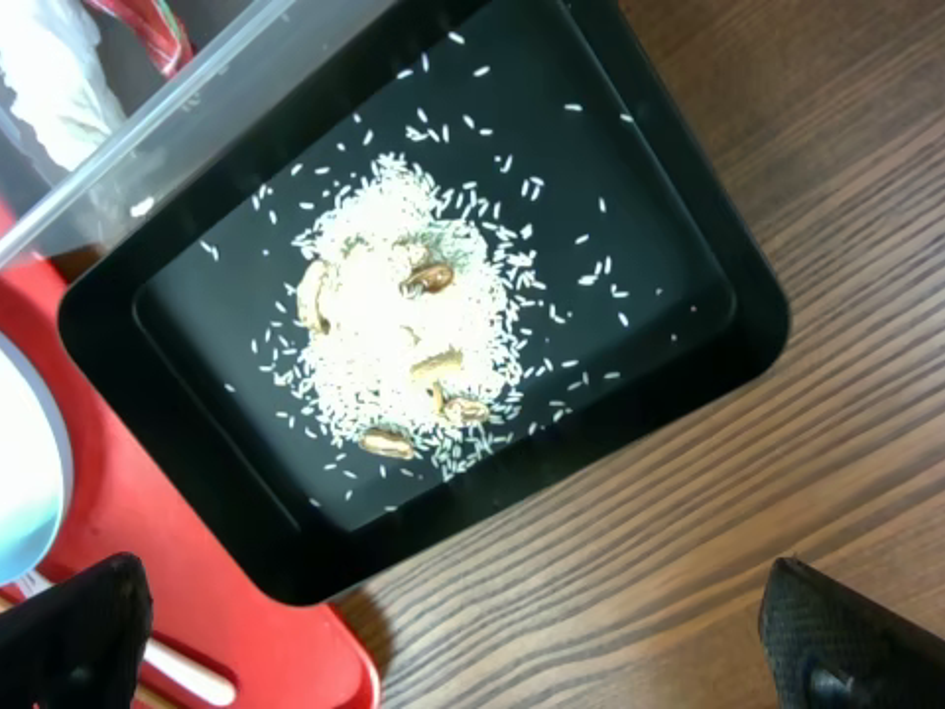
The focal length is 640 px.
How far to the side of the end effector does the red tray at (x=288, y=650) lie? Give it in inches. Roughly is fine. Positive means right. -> -4
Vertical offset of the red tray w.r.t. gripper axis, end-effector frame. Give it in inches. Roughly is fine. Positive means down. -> 9
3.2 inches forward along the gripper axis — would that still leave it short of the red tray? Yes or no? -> Yes
